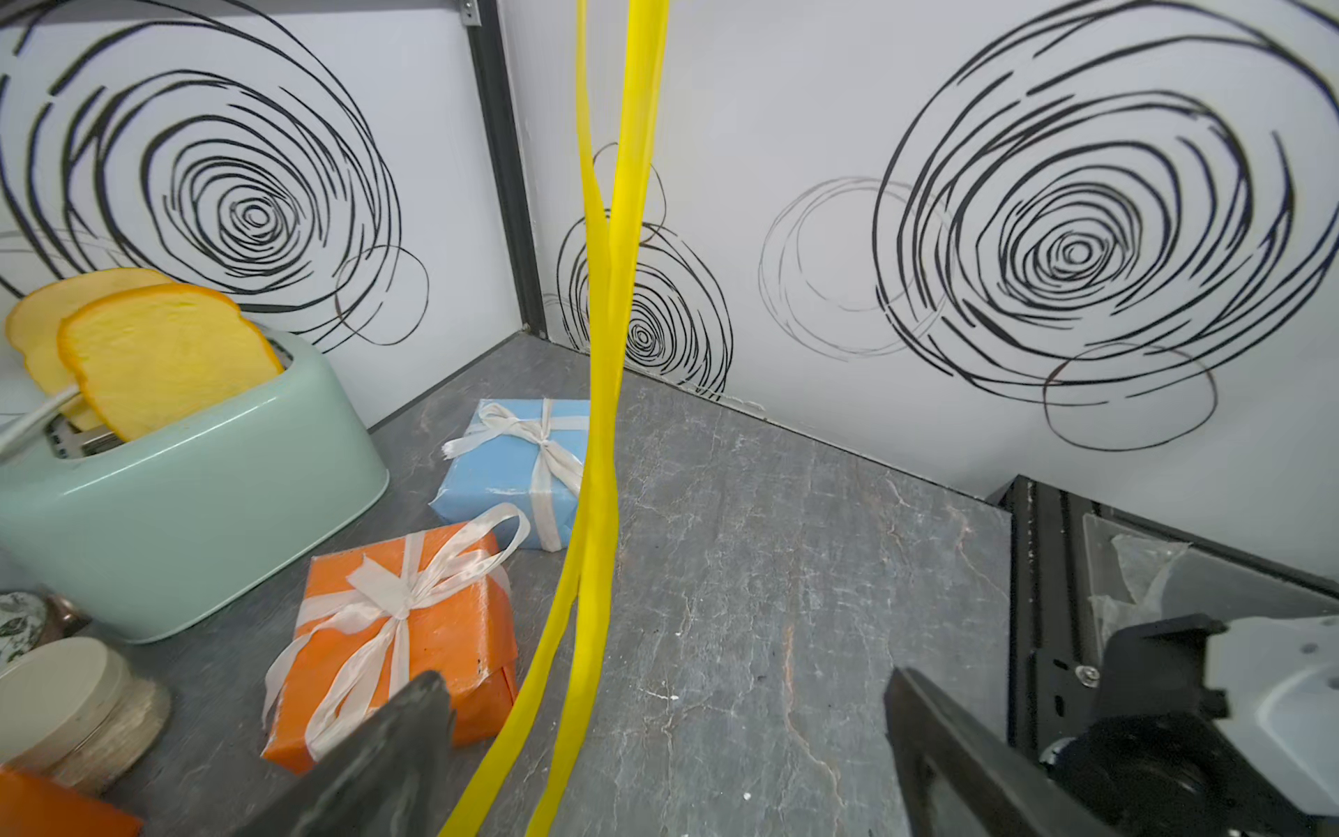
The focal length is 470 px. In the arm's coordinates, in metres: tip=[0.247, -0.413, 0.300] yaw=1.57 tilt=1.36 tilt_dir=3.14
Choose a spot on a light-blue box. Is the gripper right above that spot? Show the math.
Light-blue box: pixel (515, 463)
Where the gripper would land: below the image
Offset right in the image ≈ -0.134 m
Offset up in the image ≈ 0.277 m
Image right, in the arm's axes = (cos(yaw), sin(yaw)) = (cos(1.57), sin(1.57)) = (0.001, 1.000)
Image up, in the arm's axes = (-sin(yaw), cos(yaw)) = (-1.000, 0.001)
Move = offset right × image right + offset up × image up = -0.134 × (0.001, 1.000) + 0.277 × (-1.000, 0.001) = (-0.277, -0.134) m
Target = tip + move = (0.247, -0.413) + (-0.277, -0.134) = (-0.030, -0.547) m
Length of the move = √((-0.277)² + (-0.134)²) = 0.308 m
Lined up (within 0.02 m)? 0.308 ≥ 0.02, so no
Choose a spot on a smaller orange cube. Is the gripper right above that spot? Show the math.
Smaller orange cube: pixel (406, 616)
Where the gripper would land: below the image
Offset right in the image ≈ -0.175 m
Offset up in the image ≈ 0.133 m
Image right, in the arm's axes = (cos(yaw), sin(yaw)) = (cos(1.57), sin(1.57)) = (0.001, 1.000)
Image up, in the arm's axes = (-sin(yaw), cos(yaw)) = (-1.000, 0.001)
Move = offset right × image right + offset up × image up = -0.175 × (0.001, 1.000) + 0.133 × (-1.000, 0.001) = (-0.133, -0.175) m
Target = tip + move = (0.247, -0.413) + (-0.133, -0.175) = (0.114, -0.588) m
Length of the move = √((-0.133)² + (-0.175)²) = 0.220 m
Lined up (within 0.02 m)? 0.220 ≥ 0.02, so no
